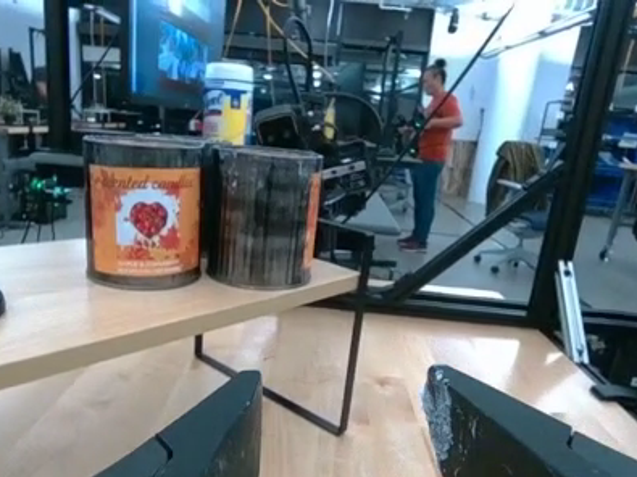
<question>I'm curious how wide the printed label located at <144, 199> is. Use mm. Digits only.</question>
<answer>65</answer>
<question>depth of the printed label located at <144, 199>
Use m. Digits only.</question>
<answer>0.311</answer>
